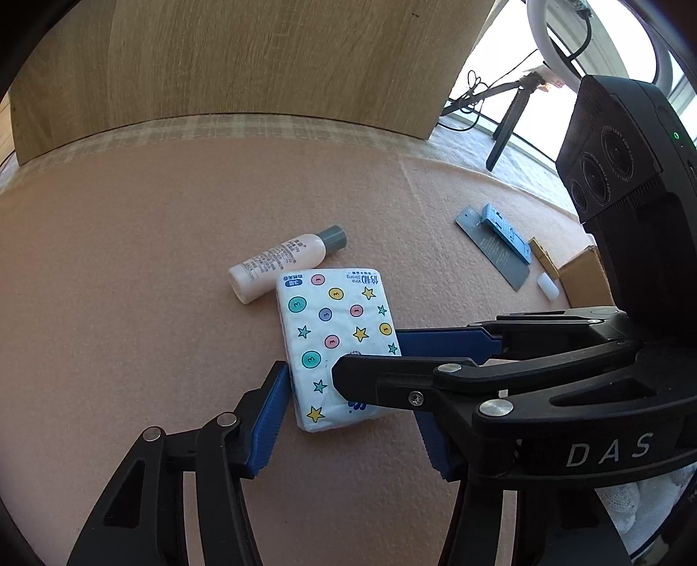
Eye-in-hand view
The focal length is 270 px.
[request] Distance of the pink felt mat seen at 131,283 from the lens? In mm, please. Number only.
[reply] 116
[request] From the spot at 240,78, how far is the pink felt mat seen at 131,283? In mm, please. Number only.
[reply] 210
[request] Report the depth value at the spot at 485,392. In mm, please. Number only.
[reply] 61
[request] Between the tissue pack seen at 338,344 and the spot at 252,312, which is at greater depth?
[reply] spot at 252,312
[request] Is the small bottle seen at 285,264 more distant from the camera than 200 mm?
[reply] nope
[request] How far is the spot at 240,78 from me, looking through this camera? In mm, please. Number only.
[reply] 175
